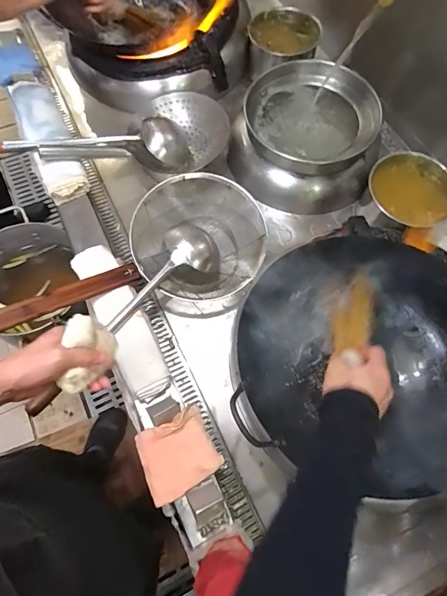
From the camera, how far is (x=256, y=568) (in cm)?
38.4

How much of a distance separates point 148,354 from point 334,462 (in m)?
0.39

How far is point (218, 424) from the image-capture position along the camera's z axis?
765 millimetres

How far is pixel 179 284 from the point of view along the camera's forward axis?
83.7cm

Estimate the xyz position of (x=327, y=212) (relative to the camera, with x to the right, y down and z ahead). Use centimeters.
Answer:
(25.7, -21.1, 93.2)

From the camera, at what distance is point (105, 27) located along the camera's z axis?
1.01 meters

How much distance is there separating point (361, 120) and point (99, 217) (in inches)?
26.35

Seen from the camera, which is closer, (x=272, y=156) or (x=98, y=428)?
(x=272, y=156)

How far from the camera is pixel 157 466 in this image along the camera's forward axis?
65.4cm

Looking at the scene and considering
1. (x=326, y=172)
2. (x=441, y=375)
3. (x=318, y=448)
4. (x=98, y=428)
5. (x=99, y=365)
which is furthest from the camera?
(x=98, y=428)

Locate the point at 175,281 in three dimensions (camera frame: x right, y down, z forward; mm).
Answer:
(-107, -36, 834)

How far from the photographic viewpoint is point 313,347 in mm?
716

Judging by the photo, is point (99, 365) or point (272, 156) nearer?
point (99, 365)

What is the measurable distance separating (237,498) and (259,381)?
0.24 m

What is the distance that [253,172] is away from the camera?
96.8 cm

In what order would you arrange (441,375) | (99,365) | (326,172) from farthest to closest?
1. (326,172)
2. (441,375)
3. (99,365)

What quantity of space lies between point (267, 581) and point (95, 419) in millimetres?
1137

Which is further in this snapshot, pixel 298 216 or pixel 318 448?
pixel 298 216

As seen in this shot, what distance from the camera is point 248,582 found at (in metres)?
0.38

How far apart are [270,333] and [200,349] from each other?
0.20 m

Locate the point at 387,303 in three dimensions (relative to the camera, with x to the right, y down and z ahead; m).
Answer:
(0.308, 0.011, 0.715)

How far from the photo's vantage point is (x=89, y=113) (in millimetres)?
1153

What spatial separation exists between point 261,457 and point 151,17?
44.95 inches
